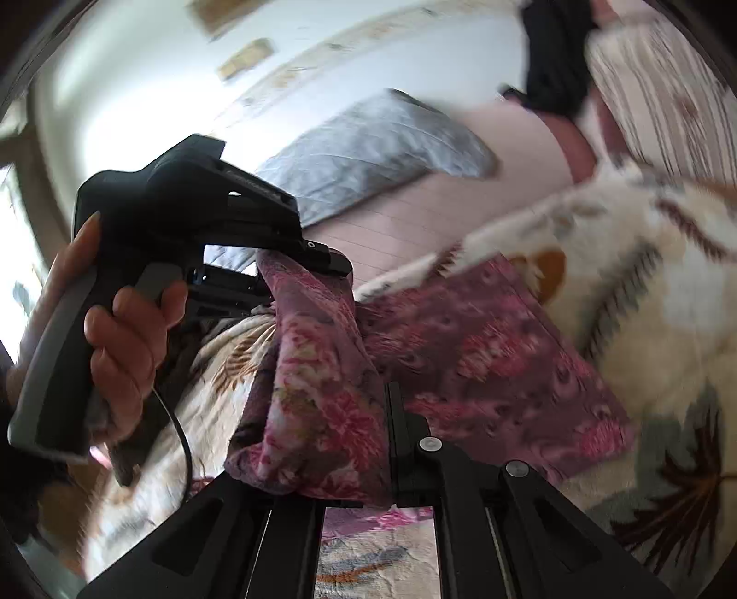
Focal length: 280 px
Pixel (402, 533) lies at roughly 0.14 m from the camera.
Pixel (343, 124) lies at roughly 0.47 m from the camera.
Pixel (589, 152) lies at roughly 0.39 m from the camera.
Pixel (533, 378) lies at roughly 0.18 m from the camera.
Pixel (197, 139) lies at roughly 0.14 m from the camera.
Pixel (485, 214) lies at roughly 0.46 m from the camera.
